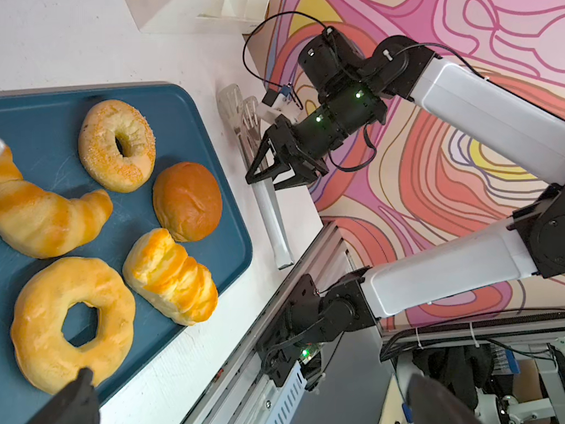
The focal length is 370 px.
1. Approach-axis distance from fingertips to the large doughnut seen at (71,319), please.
Roughly 0.185 m
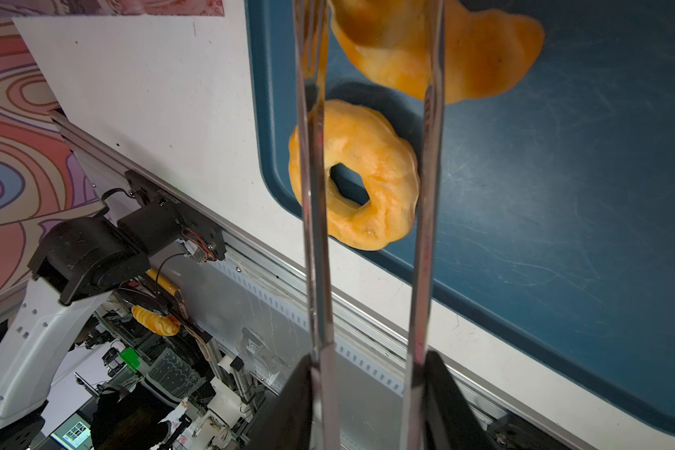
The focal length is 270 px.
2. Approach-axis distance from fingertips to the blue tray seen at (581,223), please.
Roughly 0.074 m
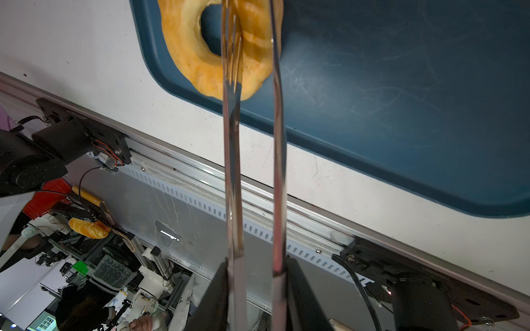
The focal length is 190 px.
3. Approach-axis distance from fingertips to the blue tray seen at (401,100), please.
Roughly 0.089 m
